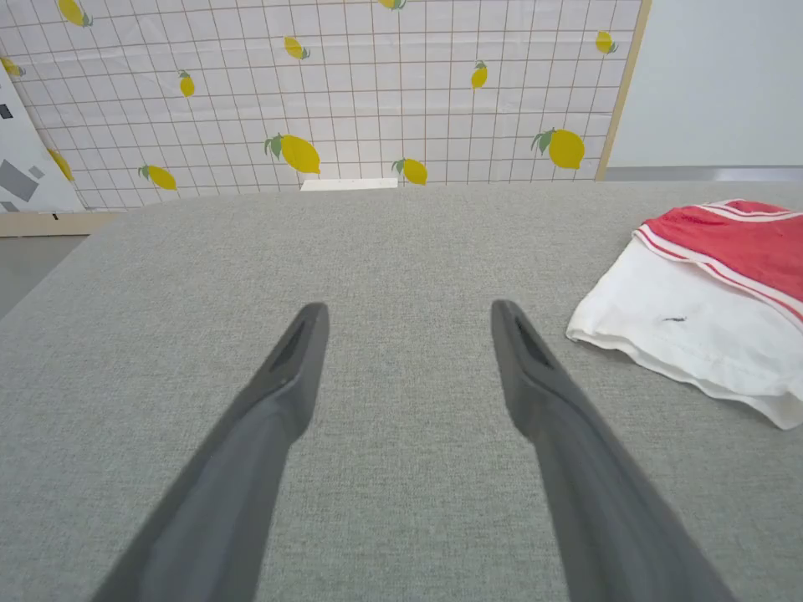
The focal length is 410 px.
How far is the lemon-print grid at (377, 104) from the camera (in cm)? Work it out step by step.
True size ≈ 124.9 cm
Endpoints: (26, 104), (612, 104)
Size in the image = 612 − 26 = 586 px
Distance from the camera = focal length × true size ÷ size in the image = 410 × 124.9 ÷ 586 = 87.4 cm
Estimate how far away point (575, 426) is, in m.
0.07
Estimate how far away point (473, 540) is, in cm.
17.0
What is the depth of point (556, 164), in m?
0.92
